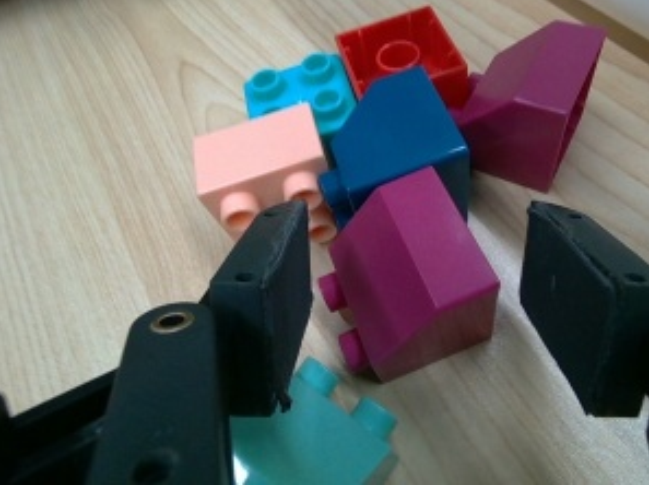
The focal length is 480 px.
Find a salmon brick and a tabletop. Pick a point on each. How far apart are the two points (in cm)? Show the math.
Salmon brick: pixel (261, 167), depth ≈ 11.2 cm
Tabletop: pixel (60, 158), depth ≈ 17.1 cm
Difference in the image plane ≈ 8.9 cm
Depth difference = 17.1 - 11.2 = 5.9 cm
Distance = sqrt(difference in the image plane^2 + depth difference^2) = sqrt(8.9^2 + 5.9^2) = 10.7 cm
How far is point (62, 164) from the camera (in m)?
0.170
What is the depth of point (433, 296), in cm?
8.9
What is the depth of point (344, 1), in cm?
19.4
